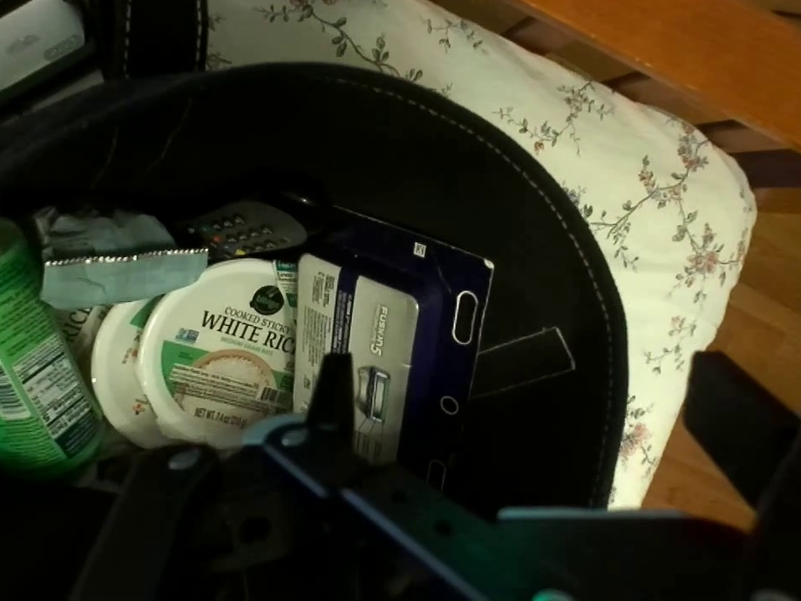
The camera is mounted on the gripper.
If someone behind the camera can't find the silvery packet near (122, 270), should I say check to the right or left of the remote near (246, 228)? left
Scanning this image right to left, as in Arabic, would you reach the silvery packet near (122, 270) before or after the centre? after
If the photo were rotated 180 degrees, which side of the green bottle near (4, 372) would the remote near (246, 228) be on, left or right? left
